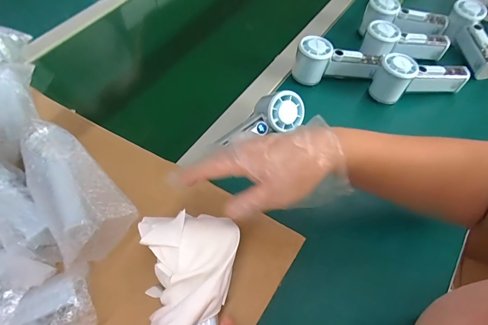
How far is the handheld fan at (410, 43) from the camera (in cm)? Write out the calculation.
Edge pixels: (363, 36), (449, 46)
True size: about 15.2 cm
Size in the image = sqrt((449 - 363)^2 + (46 - 36)^2) = 87 px
Focal length: about 310 px
Depth = focal length * true size / size in the image = 310 * 15.2 / 87 = 54.2 cm
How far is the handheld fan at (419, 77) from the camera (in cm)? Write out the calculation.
Edge pixels: (374, 73), (459, 90)
True size: about 14.1 cm
Size in the image = sqrt((459 - 374)^2 + (90 - 73)^2) = 87 px
Depth = focal length * true size / size in the image = 310 * 14.1 / 87 = 50.2 cm
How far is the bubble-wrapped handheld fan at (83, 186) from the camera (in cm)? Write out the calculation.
Edge pixels: (21, 140), (114, 248)
True size: about 17.3 cm
Size in the image = sqrt((114 - 21)^2 + (248 - 140)^2) = 143 px
Depth = focal length * true size / size in the image = 310 * 17.3 / 143 = 37.5 cm
